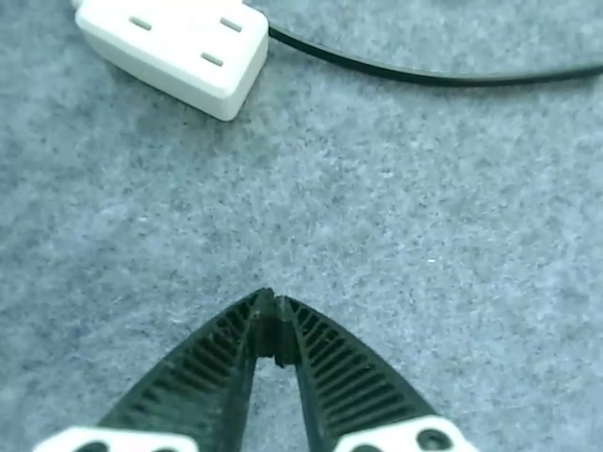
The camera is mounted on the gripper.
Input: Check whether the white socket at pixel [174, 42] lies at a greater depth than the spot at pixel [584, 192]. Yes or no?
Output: no
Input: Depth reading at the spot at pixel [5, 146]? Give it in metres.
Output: The spot at pixel [5, 146] sits about 0.136 metres away.
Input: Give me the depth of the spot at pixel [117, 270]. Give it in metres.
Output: The depth is 0.136 metres.
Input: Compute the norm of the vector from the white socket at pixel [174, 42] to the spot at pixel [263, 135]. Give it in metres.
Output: Just about 0.038 metres.
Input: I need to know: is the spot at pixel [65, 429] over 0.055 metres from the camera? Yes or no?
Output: yes
